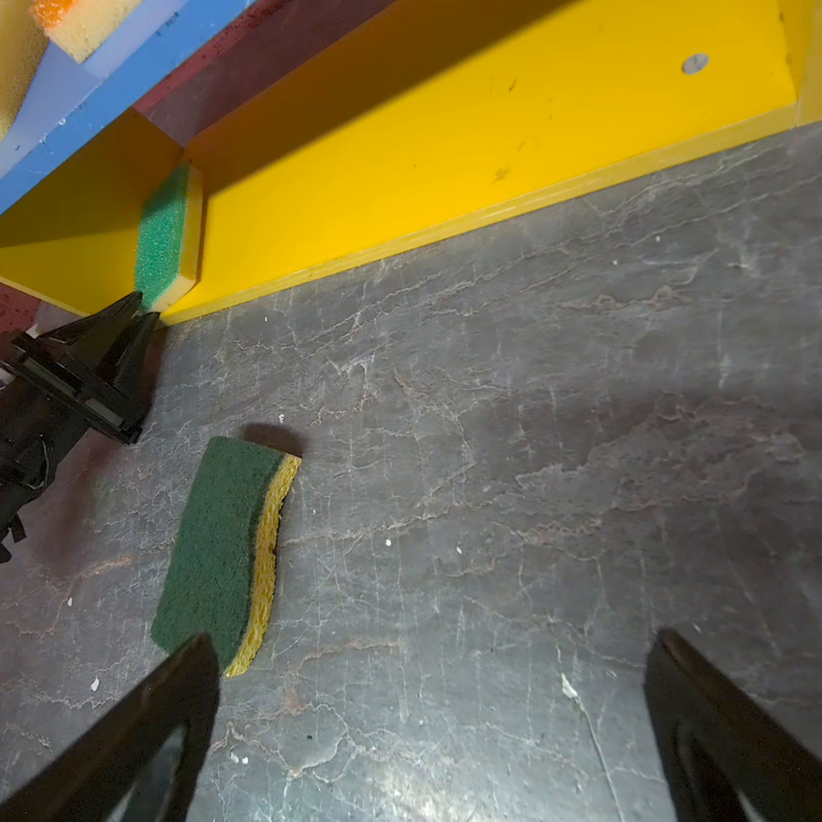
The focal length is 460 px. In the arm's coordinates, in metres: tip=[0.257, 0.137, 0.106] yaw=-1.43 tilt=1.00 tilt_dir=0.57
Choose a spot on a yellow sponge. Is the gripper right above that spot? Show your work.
Yellow sponge: at (79, 32)
Where the gripper would land: (567, 646)
Gap right in the image: about -0.139 m
Gap up in the image: about 0.225 m
Image right, in the arm's axes = (cos(yaw), sin(yaw)) = (cos(-1.43), sin(-1.43)) = (0.140, -0.990)
Image up, in the arm's axes = (-sin(yaw), cos(yaw)) = (0.990, 0.140)
Move = gap right * image right + gap up * image up = -0.139 * (0.140, -0.990) + 0.225 * (0.990, 0.140) = (0.203, 0.169) m
New position = tip + move = (0.257, 0.137) + (0.203, 0.169) = (0.460, 0.306) m
Length of the move = sqrt(0.203^2 + 0.169^2) = 0.264 m
Lined up (within 0.02 m)? 0.264 >= 0.02, so no
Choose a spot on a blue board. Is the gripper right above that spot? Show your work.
Blue board: at (79, 95)
Where the gripper would land: (567, 646)
Gap right in the image: about -0.147 m
Gap up in the image: about 0.204 m
Image right, in the arm's axes = (cos(yaw), sin(yaw)) = (cos(-1.43), sin(-1.43)) = (0.140, -0.990)
Image up, in the arm's axes = (-sin(yaw), cos(yaw)) = (0.990, 0.140)
Move = gap right * image right + gap up * image up = -0.147 * (0.140, -0.990) + 0.204 * (0.990, 0.140) = (0.181, 0.174) m
New position = tip + move = (0.257, 0.137) + (0.181, 0.174) = (0.438, 0.311) m
Length of the move = sqrt(0.181^2 + 0.174^2) = 0.251 m
Lined up (within 0.02 m)? 0.251 >= 0.02, so no
